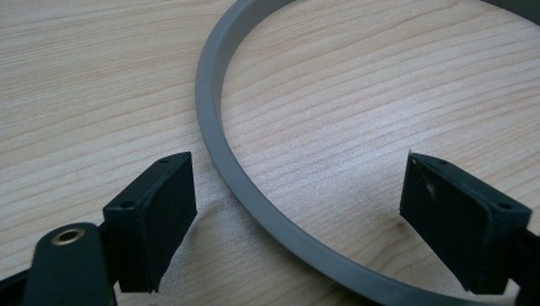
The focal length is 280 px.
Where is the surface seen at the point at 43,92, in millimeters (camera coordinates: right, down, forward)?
(-119, -32, 143)

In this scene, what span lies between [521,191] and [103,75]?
0.20m

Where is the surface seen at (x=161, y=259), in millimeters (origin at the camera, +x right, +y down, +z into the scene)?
(-28, 27, 70)

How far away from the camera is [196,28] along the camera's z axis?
0.547 feet

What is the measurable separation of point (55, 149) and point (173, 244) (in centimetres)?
9.0

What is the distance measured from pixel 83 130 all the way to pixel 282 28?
120 millimetres

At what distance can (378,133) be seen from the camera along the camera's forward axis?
0.12 m

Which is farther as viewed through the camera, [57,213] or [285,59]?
[285,59]

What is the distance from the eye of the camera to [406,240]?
10.0cm

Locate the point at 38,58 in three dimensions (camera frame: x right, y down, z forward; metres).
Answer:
(-0.132, -0.055, 0.157)

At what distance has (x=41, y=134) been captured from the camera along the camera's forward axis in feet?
0.42

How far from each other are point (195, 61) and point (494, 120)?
0.15 m

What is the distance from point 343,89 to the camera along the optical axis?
0.455 ft

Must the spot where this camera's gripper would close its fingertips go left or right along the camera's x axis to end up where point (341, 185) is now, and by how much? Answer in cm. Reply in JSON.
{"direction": "right", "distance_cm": 1.9}

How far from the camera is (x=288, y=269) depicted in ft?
0.32

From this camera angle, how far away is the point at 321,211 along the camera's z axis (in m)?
0.11

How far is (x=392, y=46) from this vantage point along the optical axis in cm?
15.5

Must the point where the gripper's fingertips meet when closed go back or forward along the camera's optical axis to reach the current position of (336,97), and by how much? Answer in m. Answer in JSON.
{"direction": "forward", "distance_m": 0.023}

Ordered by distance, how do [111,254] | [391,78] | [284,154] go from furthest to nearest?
1. [391,78]
2. [284,154]
3. [111,254]

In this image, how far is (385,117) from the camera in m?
0.13

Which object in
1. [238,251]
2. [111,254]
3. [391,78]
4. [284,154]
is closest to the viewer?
[111,254]

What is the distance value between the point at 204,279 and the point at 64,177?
0.251ft

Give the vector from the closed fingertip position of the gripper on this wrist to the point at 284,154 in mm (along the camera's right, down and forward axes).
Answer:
(-3, -7, 7)

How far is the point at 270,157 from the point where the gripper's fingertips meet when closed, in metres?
0.01

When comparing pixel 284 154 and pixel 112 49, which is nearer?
pixel 284 154

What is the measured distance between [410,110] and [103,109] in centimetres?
15.0
